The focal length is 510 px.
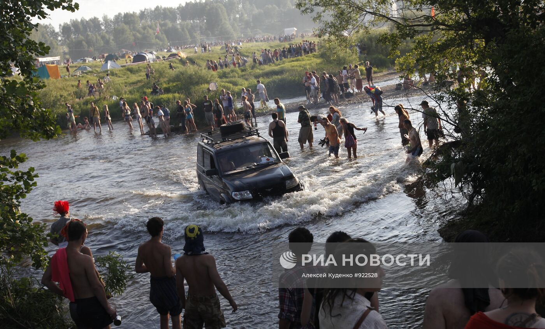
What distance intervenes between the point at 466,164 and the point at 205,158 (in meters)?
7.09

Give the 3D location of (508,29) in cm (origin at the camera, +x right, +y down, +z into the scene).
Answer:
(420, -240, 899)

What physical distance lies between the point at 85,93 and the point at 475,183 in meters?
46.4

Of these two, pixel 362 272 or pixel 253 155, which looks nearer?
pixel 362 272

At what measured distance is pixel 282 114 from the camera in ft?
69.3

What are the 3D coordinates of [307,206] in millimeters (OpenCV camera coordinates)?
(809, 970, 11625)

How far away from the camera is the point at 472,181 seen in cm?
805

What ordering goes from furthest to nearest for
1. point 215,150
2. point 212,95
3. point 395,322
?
point 212,95 → point 215,150 → point 395,322

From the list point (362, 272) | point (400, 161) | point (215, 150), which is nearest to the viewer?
point (362, 272)

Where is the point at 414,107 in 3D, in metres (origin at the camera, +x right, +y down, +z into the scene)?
(6.60, -2.65, 23.47)

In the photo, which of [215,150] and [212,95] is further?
[212,95]

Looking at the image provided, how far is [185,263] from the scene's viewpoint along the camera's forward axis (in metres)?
5.34

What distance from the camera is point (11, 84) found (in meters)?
5.91

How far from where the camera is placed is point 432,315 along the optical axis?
328cm

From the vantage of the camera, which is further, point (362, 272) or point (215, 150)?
point (215, 150)

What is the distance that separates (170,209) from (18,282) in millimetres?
7380

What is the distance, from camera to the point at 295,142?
21531mm

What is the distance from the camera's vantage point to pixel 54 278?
5.58 meters

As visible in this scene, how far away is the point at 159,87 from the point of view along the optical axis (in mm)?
44906

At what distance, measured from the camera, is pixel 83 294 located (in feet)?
18.2

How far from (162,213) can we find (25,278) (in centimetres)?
723

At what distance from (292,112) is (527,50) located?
24601 mm

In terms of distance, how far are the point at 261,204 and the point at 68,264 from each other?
21.2 ft
